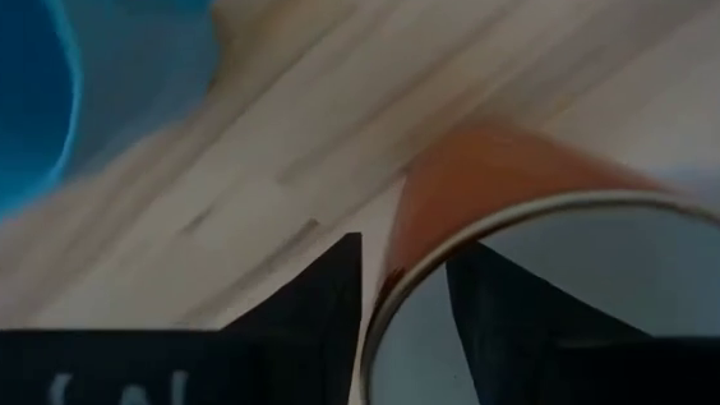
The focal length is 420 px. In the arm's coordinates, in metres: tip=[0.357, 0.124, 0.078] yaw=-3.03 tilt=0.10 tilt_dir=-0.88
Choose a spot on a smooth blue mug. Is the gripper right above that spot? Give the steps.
Smooth blue mug: pixel (91, 45)
Where the gripper would land: (406, 175)
Offset right in the picture ≈ -0.075 m
Offset up in the picture ≈ 0.054 m
Picture right, in the arm's axes = (cos(yaw), sin(yaw)) = (cos(-3.03), sin(-3.03)) = (-0.994, -0.111)
Picture up, in the arm's axes = (-sin(yaw), cos(yaw)) = (0.111, -0.994)
Move = offset right × picture right + offset up × picture up = -0.075 × (-0.994, -0.111) + 0.054 × (0.111, -0.994) = (0.081, -0.045) m
Target = tip + move = (0.357, 0.124) + (0.081, -0.045) = (0.438, 0.079) m
Length of the move = √(0.081² + (-0.045)²) = 0.093 m
Lined up (within 0.02 m)? 0.093 ≥ 0.02, so no
